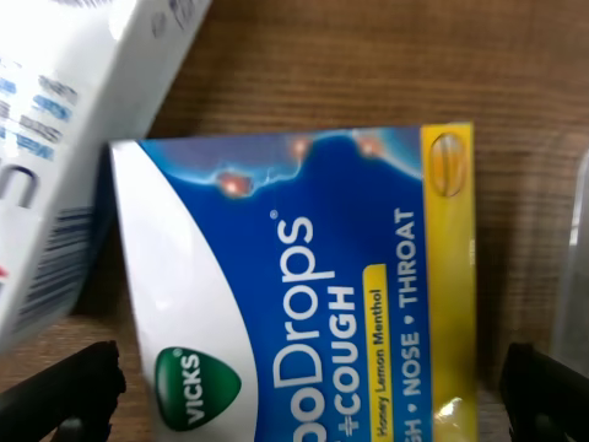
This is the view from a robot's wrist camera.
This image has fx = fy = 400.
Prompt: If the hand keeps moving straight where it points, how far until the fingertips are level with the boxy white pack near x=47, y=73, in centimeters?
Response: about 0.6 centimeters

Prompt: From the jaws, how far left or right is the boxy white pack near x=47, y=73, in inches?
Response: left: 1.9 inches

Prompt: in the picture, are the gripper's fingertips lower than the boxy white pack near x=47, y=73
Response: yes

